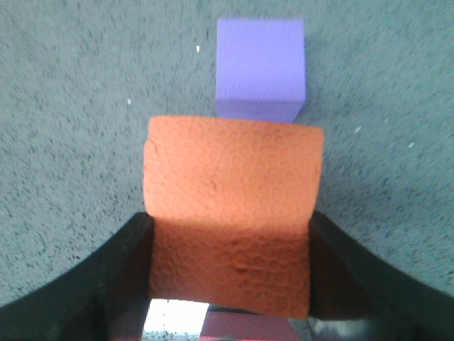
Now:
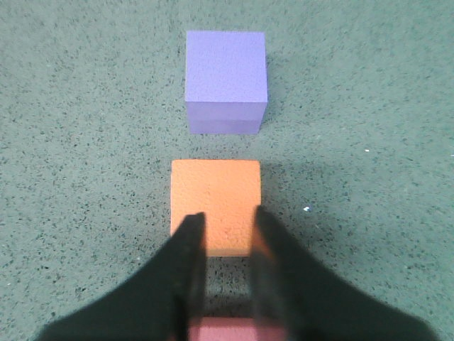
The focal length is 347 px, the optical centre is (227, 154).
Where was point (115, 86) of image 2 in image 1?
[142, 72]
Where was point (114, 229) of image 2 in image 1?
hidden
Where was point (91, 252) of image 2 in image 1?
hidden
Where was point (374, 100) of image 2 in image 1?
[421, 89]
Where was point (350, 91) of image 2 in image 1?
[395, 78]
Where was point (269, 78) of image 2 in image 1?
[306, 63]
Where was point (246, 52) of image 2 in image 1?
[284, 40]
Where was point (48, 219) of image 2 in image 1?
[78, 212]
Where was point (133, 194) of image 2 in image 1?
hidden
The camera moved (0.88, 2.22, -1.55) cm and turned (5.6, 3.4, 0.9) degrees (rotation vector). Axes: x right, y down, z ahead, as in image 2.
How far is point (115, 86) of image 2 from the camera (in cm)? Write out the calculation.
Match in image 1: (142, 72)
Lens distortion: small
Without the rotation = (142, 72) rotated by (-5.6, -3.4, -0.9) degrees = (121, 108)
Parallax in y = 108 - 86 = 22 px
Pixels from centre = 108 - 154 = -46 px
Depth = (focal length × move down - pixels from centre × move ahead) / parallax = (347 × 2.22 - (-46) × (-1.55)) / 22 = (770.34 - 71.3) / 22 = 699.04 / 22 = 31.8 cm
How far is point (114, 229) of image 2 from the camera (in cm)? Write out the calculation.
Match in image 1: hidden, so can't triangulate
Depth ≈ 27.8 cm
